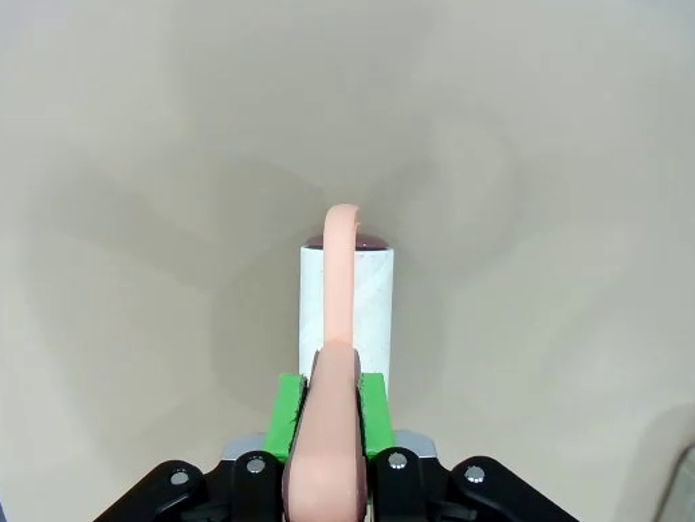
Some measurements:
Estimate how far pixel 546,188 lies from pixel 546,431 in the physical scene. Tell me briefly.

Around 155mm.

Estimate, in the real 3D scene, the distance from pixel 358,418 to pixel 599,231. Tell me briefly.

~216mm

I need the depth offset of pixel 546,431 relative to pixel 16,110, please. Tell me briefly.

Depth difference is 73mm.

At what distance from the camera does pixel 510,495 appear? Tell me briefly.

I'd estimate 93mm.

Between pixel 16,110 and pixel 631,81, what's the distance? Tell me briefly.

365mm

